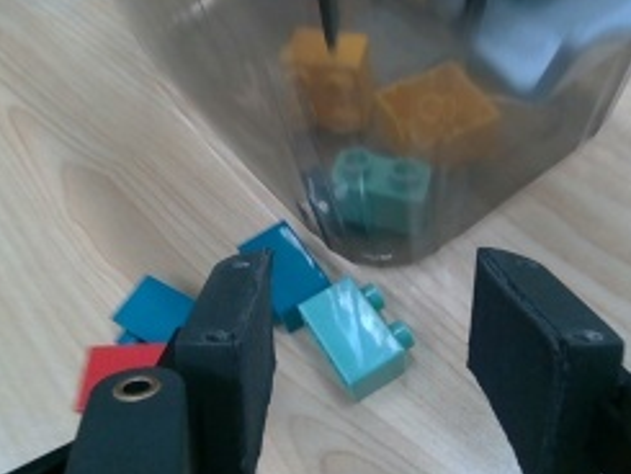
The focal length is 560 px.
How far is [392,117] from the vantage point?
4.83 inches

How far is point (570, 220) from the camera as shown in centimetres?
19.1

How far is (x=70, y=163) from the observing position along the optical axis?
0.825ft

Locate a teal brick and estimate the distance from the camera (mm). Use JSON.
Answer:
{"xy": [382, 189], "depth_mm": 149}

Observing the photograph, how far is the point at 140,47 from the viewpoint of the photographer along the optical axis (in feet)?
0.956

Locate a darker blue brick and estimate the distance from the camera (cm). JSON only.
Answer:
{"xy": [287, 266], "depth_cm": 18.3}

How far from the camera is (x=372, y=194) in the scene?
5.94 inches

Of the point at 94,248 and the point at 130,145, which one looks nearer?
the point at 94,248

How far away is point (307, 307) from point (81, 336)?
87 mm

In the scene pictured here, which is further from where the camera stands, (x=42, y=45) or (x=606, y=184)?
(x=42, y=45)

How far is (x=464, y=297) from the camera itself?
0.595 feet

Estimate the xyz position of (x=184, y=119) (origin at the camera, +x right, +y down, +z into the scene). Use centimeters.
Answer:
(-5.9, -5.2, 25.4)

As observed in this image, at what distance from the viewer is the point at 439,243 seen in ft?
0.607

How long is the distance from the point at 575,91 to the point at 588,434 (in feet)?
0.400

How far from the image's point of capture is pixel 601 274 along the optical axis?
177mm

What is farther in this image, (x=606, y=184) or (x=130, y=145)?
(x=130, y=145)

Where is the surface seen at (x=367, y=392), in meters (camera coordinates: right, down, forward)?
(0.015, 0.046, 0.165)

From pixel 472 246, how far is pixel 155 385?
0.145 metres
